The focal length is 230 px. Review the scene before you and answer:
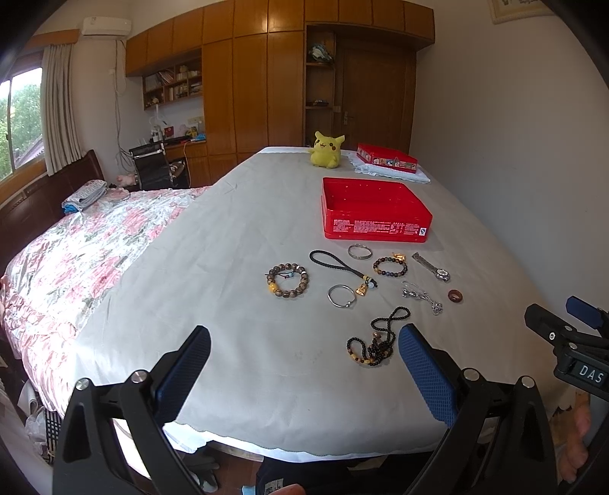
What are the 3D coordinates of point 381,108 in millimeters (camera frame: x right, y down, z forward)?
(971, -1887, 2364)

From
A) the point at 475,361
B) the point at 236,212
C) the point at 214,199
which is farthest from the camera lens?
the point at 214,199

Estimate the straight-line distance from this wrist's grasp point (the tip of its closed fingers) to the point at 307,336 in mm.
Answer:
187

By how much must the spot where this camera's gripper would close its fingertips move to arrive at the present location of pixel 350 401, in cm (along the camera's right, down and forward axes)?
(5.4, 13.0, 10.0)

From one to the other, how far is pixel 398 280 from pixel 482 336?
0.188 meters

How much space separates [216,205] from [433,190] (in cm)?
81.4

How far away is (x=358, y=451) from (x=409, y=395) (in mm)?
92

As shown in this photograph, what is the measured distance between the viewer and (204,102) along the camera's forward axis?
6.424 ft

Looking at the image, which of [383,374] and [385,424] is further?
[383,374]

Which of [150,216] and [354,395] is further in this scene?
[150,216]

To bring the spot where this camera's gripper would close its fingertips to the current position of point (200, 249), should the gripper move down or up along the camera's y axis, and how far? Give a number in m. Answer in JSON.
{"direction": "up", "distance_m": 0.054}

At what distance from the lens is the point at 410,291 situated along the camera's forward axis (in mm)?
374

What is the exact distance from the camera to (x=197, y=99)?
235.9 centimetres

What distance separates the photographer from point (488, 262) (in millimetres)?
444

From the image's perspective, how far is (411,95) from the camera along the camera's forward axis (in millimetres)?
2180

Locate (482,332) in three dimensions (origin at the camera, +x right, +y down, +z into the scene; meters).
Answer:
(0.294, 0.122, 0.290)

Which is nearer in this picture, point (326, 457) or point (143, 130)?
point (326, 457)

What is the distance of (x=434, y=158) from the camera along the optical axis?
1.918 metres

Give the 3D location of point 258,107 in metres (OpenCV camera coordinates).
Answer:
(-0.475, -1.560, 2.006)

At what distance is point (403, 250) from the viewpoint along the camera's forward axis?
1.539ft

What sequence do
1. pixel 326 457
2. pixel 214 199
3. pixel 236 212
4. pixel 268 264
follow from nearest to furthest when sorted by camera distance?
pixel 326 457 < pixel 268 264 < pixel 236 212 < pixel 214 199

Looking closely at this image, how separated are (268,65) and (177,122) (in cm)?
169.6

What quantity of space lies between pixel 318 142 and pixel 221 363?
909 mm

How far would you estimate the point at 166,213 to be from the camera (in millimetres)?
1340

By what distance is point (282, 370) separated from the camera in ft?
0.863

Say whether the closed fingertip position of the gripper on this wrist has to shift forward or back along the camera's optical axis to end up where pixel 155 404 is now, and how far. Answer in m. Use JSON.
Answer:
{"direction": "back", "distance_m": 0.076}

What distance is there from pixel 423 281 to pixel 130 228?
5.245ft
